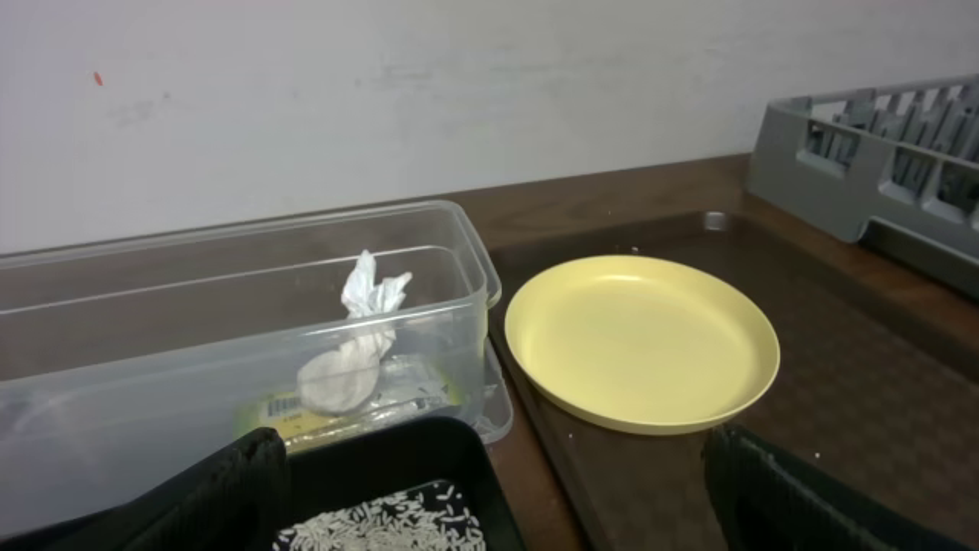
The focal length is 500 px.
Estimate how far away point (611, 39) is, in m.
0.571
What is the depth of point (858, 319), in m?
0.377
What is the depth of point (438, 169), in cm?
59.4
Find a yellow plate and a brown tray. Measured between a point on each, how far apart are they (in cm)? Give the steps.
Yellow plate: at (644, 345), depth: about 35.8 cm
Brown tray: at (868, 407), depth: about 30.5 cm
Gap across the image: about 12.8 cm
Depth gap = 35.8 - 30.5 = 5.3 cm
Total distance = sqrt(gap across the image^2 + depth gap^2) = sqrt(12.8^2 + 5.3^2) = 13.9 cm
